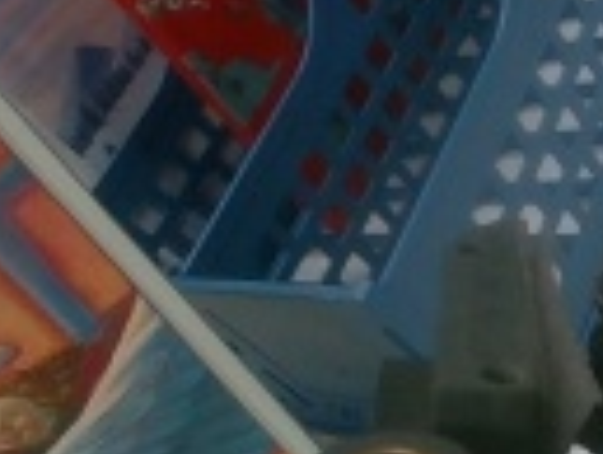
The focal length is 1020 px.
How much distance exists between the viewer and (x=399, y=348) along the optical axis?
0.256 metres

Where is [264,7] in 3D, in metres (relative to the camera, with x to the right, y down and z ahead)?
(-0.012, -0.078, 0.367)

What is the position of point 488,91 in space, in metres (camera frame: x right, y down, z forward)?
(0.051, -0.037, 0.273)

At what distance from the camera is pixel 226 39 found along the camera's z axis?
360 millimetres

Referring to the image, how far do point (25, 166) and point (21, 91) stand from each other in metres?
0.189

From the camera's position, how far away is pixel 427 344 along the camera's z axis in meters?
0.255

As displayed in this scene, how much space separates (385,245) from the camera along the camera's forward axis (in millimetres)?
359

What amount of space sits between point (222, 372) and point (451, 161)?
89 millimetres

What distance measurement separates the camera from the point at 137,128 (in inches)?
15.53

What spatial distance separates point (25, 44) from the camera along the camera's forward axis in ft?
1.221

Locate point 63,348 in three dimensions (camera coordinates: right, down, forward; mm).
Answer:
(-44, 23, 202)

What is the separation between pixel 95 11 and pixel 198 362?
8.40 inches

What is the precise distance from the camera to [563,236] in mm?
303

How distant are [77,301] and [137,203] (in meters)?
0.198

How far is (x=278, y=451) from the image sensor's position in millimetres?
216

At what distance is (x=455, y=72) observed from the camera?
1.281ft
